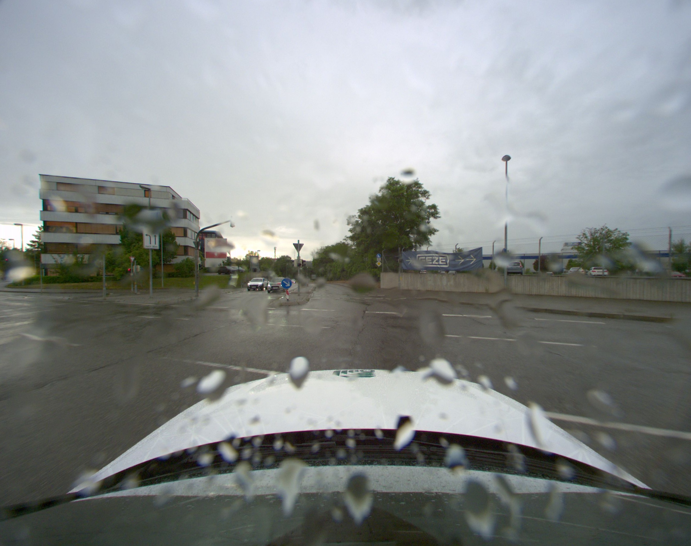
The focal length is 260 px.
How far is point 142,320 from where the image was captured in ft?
32.6

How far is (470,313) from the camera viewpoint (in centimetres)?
945

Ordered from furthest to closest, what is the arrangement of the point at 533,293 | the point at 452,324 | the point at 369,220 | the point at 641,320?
the point at 369,220, the point at 533,293, the point at 641,320, the point at 452,324

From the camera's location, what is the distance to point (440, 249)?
63.3 ft

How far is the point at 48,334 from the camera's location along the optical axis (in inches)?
295

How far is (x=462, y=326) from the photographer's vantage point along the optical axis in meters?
7.19

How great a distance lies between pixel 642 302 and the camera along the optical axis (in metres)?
10.4

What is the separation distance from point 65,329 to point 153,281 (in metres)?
32.4

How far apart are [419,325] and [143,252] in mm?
39443

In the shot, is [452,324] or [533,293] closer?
[452,324]

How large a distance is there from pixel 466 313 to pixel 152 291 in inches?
1446

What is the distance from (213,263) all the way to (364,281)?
58407 millimetres

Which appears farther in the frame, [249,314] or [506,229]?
[506,229]

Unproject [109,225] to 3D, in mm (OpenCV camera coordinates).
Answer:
(-38578, -7218, 41414)

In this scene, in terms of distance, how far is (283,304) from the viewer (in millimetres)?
13807

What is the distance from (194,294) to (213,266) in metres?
60.7

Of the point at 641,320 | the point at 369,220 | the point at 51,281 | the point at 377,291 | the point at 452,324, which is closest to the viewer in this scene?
the point at 452,324

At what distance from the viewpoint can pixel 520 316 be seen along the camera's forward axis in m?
8.80

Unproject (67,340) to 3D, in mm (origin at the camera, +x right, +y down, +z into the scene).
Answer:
(-7458, 1778, 6807)

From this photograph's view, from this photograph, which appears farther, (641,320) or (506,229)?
(506,229)

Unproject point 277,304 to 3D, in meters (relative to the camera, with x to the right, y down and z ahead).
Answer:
(-3.75, 1.70, 13.37)

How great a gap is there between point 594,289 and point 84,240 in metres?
60.3

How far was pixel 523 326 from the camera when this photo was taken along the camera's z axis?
23.2 feet
